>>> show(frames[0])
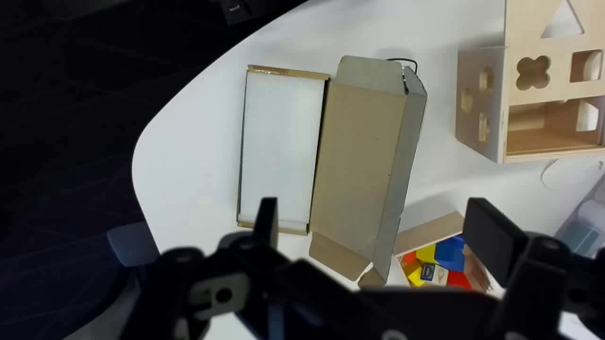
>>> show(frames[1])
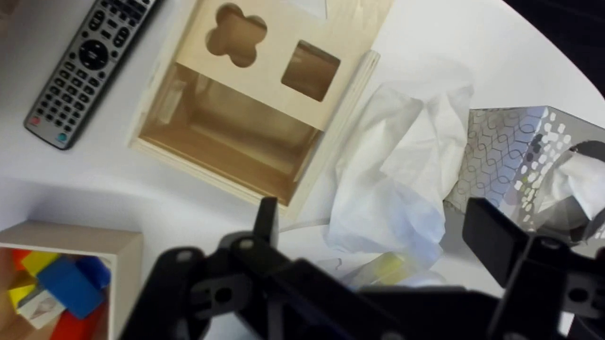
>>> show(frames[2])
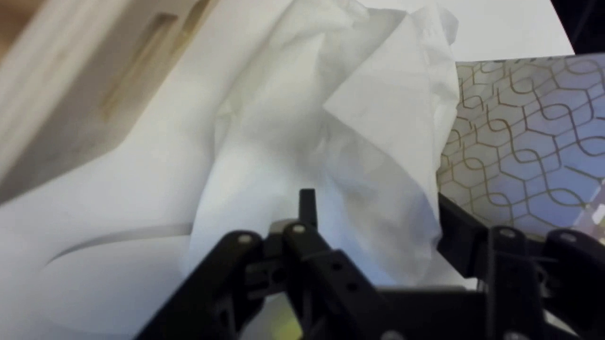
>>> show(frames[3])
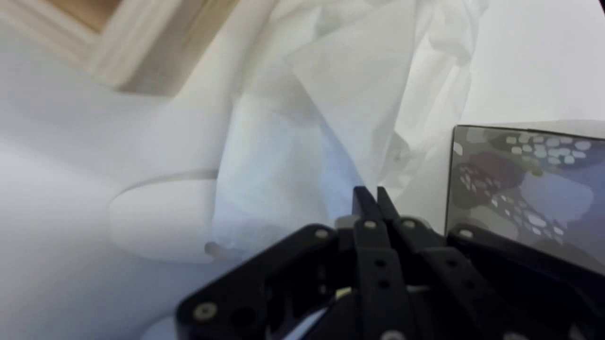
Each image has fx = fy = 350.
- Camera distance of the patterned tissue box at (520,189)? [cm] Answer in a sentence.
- The depth of the patterned tissue box at (520,189) is 21.5 cm.
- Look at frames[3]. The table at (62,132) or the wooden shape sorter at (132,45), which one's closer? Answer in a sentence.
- For the wooden shape sorter at (132,45) versus the table at (62,132), closer to the camera is the wooden shape sorter.
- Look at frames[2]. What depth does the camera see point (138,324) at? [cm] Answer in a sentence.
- The distance between the lens and point (138,324) is 20.5 cm.
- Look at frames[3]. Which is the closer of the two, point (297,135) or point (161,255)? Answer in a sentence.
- Of point (297,135) and point (161,255), nearest the camera position is point (297,135).
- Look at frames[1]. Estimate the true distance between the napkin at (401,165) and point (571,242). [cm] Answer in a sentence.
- Between the napkin at (401,165) and point (571,242), the distance is 15.2 cm.
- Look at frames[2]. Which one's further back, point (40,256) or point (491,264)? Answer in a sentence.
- Measured from the camera, the farther of point (40,256) and point (491,264) is point (40,256).
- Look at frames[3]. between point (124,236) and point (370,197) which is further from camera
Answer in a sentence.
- Of point (124,236) and point (370,197), the one farther from the camera is point (124,236).
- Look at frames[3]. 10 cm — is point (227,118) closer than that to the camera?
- Nope
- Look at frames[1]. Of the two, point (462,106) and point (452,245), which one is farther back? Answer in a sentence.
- Between point (462,106) and point (452,245), the more distant from the lens is point (452,245).
